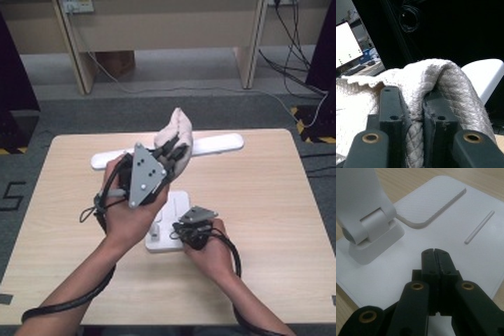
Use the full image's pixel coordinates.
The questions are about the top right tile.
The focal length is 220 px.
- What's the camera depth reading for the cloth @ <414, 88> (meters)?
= 0.098
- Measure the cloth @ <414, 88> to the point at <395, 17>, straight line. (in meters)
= 1.430
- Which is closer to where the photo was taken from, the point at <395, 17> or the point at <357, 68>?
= point at <395, 17>
